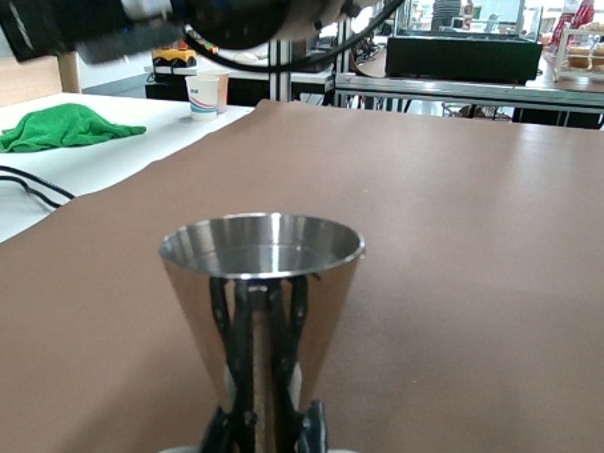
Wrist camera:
1. The open cone near (261, 276) and the surface at (491, 359): distance in centimeters? Tell me briefly.
Around 30.8 cm.
2. The surface at (270, 329) and the surface at (447, 56): distance in centimeters? Tell me briefly.
Around 176.2 cm.
3. The surface at (421, 328) and the surface at (314, 207): distance in centimeters? Tell me briefly.
Around 26.8 cm.
4. The surface at (164, 288) and the surface at (136, 381): distance in centimeters? Tell me briefly.
Around 12.2 cm.
5. Would you say the surface at (491, 359) is behind the surface at (270, 329), depth-wise, from the camera's view?
Yes.
6. how far away is the surface at (447, 56) from the camera in this shot
(Unit: centimeters) Answer in a sentence.
I'd say 170.5 cm.
7. Nearer to camera: the open cone near (261, 276), or the surface at (164, 288)? Tell me briefly.
The open cone near (261, 276), it seems.
8. What's the z-distance of the surface at (136, 381) from the camera in centimeters? Answer in a sentence.
The depth is 33.3 cm.
